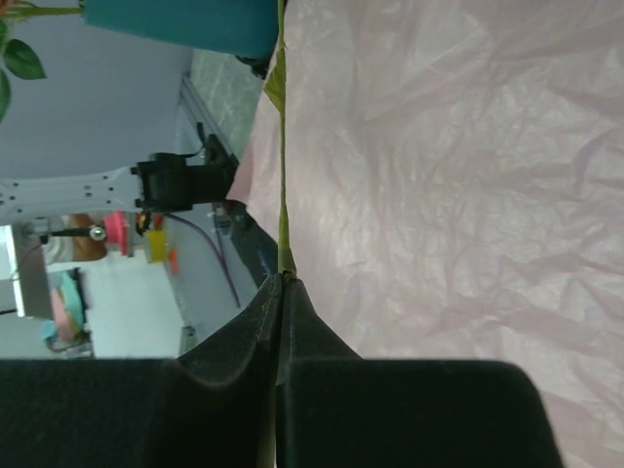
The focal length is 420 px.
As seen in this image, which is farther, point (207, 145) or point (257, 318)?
point (207, 145)

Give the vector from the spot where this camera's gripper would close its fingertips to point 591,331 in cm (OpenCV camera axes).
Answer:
(17.5, 4.0, 10.4)

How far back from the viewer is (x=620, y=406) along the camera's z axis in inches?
9.58

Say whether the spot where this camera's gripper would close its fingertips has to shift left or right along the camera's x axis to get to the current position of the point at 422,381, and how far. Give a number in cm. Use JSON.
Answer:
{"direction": "right", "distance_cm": 1.8}

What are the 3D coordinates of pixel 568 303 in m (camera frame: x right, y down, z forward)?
(0.157, 0.043, 0.262)

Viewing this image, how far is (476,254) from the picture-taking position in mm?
314

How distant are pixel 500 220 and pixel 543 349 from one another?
3.49 inches

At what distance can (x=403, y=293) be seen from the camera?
38.3cm

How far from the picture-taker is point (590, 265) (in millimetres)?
248

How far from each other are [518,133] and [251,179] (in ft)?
1.129

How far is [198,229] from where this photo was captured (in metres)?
0.879

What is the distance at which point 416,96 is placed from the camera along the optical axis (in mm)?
342

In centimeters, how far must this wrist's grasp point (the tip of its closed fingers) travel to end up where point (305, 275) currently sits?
35.1

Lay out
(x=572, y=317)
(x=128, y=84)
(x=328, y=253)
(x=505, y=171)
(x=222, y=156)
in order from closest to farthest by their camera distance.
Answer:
(x=572, y=317), (x=505, y=171), (x=328, y=253), (x=222, y=156), (x=128, y=84)

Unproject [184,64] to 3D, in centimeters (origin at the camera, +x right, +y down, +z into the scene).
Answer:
(-25.5, -33.8, 83.6)

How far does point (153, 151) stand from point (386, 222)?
2.360 feet

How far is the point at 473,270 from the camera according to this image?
31.8 centimetres

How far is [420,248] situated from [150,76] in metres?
0.698

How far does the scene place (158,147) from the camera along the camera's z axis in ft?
3.094

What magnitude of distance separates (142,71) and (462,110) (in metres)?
0.702

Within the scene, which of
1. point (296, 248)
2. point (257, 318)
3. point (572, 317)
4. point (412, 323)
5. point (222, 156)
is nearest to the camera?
point (257, 318)

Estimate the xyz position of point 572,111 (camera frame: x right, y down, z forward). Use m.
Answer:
(0.150, -0.070, 0.245)

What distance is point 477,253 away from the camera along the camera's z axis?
12.31 inches

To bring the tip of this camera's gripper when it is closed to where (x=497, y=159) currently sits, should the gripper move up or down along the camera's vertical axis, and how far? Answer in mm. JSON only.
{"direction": "up", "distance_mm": 69}

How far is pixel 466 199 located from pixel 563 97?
9.2cm

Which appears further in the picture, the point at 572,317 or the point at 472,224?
the point at 472,224

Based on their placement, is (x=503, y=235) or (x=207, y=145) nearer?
(x=503, y=235)
